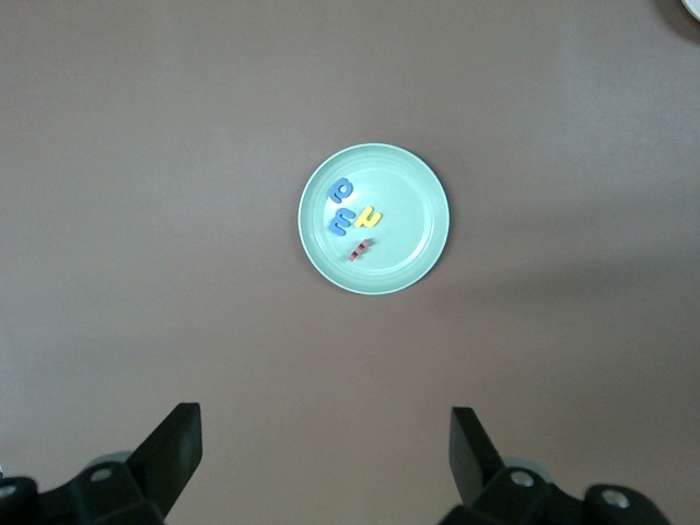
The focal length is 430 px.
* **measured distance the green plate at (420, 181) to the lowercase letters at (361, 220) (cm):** 9.4
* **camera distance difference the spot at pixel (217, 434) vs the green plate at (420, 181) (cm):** 10.3
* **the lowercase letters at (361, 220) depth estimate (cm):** 57.7
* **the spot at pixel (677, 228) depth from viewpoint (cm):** 54.5
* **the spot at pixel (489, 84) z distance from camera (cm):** 54.1
